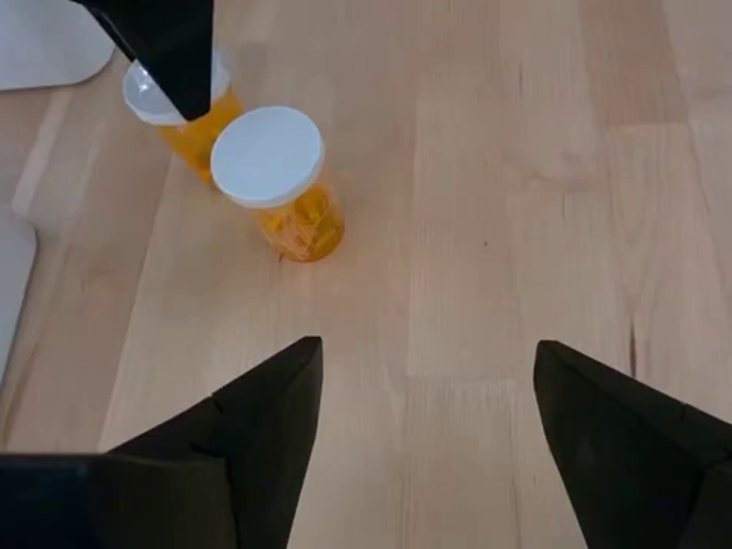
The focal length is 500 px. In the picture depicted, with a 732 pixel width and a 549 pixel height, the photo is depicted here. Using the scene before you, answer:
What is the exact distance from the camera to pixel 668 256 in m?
0.222

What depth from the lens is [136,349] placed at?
243 millimetres

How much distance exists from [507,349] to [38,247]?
9.98 inches

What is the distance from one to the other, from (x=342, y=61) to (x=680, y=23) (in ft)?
0.645

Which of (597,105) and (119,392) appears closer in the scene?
(119,392)

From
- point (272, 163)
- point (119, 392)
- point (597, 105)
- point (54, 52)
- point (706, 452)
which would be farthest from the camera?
point (54, 52)

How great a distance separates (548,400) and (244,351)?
168 mm

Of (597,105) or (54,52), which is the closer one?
(597,105)

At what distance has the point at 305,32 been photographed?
314 mm

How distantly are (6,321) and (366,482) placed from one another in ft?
0.623

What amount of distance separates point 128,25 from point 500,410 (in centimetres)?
20.1

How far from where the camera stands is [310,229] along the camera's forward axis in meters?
0.221

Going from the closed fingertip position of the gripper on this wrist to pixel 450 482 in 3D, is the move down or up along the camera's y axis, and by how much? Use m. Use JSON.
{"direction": "down", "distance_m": 0.065}

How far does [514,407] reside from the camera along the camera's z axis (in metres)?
0.207

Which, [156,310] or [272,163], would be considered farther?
[156,310]

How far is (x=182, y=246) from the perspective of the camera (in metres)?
0.264

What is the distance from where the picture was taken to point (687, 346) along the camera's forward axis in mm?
206

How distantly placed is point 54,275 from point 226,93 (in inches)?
5.50

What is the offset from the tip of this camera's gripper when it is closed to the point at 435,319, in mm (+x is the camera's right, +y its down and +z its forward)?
(18, 1, 119)

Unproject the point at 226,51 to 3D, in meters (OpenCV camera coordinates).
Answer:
(-0.088, -0.142, 0.317)

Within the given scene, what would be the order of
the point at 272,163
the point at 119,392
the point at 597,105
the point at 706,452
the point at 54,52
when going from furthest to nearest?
the point at 54,52, the point at 597,105, the point at 119,392, the point at 272,163, the point at 706,452

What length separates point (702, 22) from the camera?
27.3 cm

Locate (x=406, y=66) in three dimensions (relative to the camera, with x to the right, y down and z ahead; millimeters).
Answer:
(24, -123, 291)

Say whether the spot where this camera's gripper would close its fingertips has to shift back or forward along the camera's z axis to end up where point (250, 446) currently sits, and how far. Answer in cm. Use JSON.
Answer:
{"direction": "back", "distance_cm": 4.2}

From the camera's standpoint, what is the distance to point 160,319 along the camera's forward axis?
24.8cm

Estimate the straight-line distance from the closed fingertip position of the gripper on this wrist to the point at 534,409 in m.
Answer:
0.118

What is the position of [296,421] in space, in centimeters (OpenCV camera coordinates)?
(-1.2, 2.6, 8.7)
